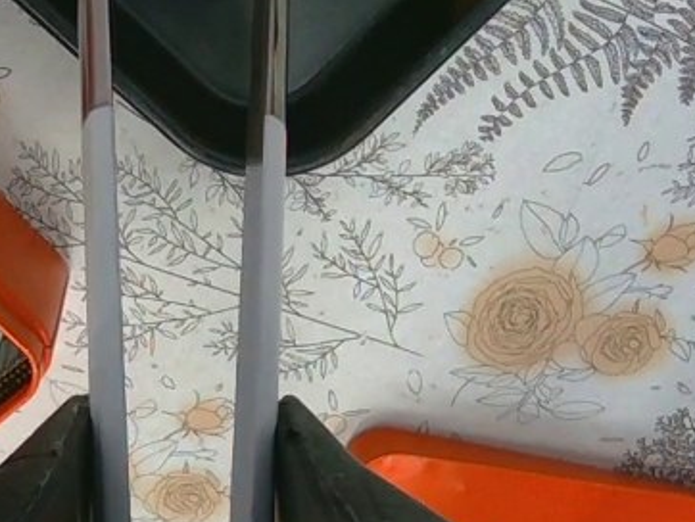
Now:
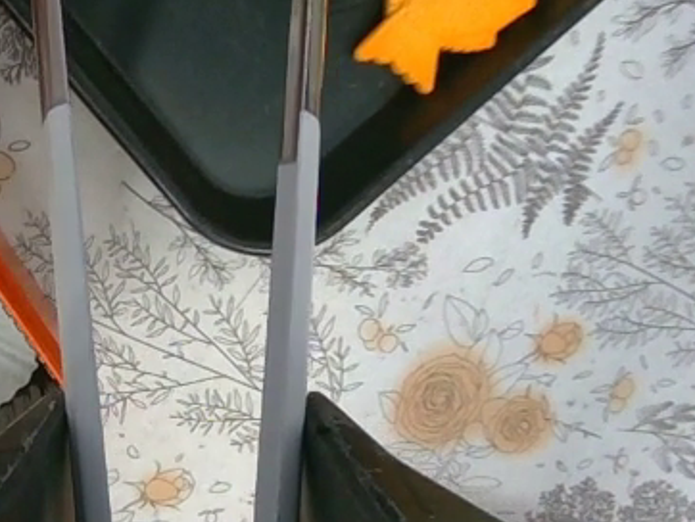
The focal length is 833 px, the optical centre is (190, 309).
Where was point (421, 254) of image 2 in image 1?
[486, 154]
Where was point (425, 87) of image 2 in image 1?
out of view
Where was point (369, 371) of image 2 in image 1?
[430, 290]
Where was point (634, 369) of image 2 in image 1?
out of view
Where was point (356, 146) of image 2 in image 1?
[385, 36]
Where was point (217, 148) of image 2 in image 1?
[220, 53]
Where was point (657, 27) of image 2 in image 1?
out of view
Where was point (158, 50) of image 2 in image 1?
out of view
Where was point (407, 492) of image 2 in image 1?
on the gripper
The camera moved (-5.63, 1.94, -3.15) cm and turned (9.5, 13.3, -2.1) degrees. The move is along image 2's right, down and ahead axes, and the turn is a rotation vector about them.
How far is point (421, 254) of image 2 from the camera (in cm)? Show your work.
In image 1: (486, 154)
Lens distortion: small
Without the rotation = (486, 154) rotated by (-9.5, -13.3, 2.1) degrees = (281, 306)
Parallax in x = 281 - 421 = -140 px
Pixels from centre = 281 - 190 = 91 px
Depth = (focal length * move right - pixels from centre * move ahead) / parallax = (833 * (-5.63) - 91 * (-3.15)) / (-140) = (-4689.79 - (-286.65)) / (-140) = -4403.14 / (-140) = 31.5 cm
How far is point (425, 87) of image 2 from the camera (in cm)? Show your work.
In image 1: out of view, so can't triangulate
Estimated depth: about 27.7 cm
